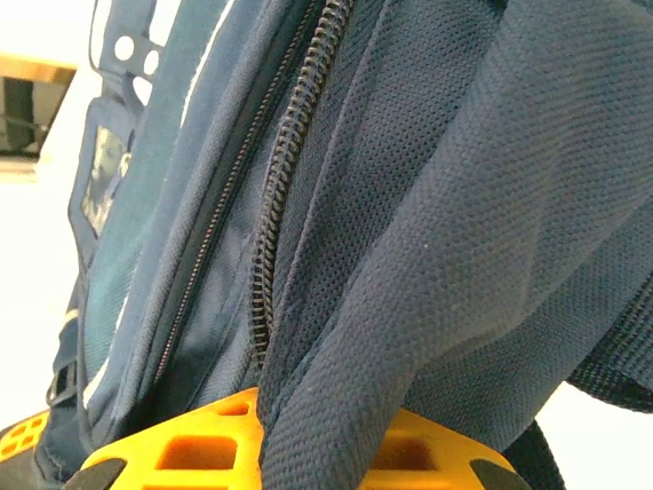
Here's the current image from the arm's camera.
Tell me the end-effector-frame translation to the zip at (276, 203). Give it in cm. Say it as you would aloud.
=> Left by zero centimetres, up by five centimetres, back by zero centimetres.
